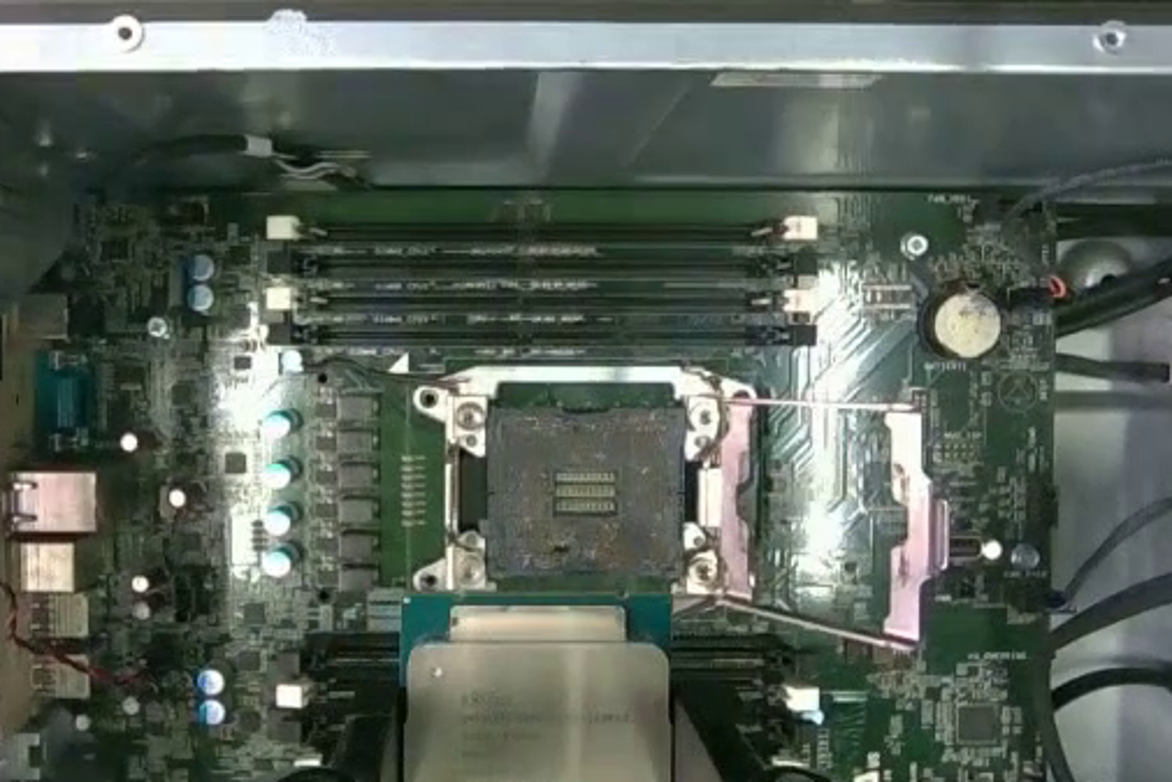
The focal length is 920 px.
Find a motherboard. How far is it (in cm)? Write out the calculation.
Position in the image: (746, 411)
Edges: (17, 501), (1052, 504)
Size in pixels = √((1052 − 17)² + (504 − 501)²) = 1035 px
Actual size ≈ 30.2 cm
Depth = focal length × actual size / size in pixels = 920 × 30.2 / 1035 = 26.8 cm
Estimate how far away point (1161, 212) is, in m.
0.292
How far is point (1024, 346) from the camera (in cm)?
27.9
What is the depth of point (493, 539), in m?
0.278
